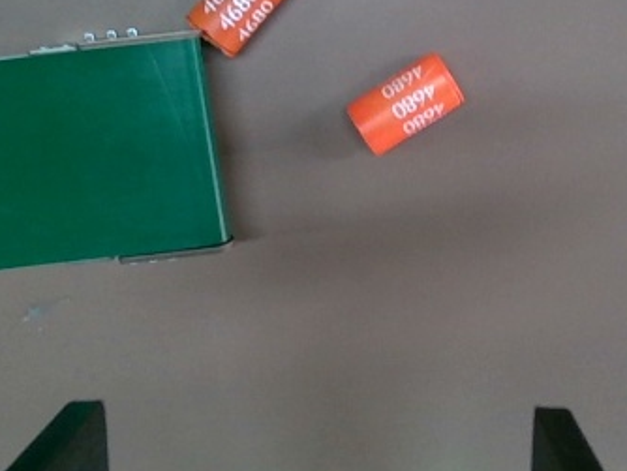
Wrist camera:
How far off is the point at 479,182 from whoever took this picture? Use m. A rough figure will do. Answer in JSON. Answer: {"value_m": 0.60}
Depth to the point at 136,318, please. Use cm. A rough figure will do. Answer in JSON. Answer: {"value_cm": 64}
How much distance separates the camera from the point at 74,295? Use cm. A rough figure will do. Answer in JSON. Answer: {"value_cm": 63}
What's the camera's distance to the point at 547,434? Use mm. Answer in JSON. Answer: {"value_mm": 137}
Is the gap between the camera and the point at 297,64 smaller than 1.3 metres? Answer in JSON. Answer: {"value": true}
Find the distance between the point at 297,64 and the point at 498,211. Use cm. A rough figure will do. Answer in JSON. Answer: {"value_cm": 21}
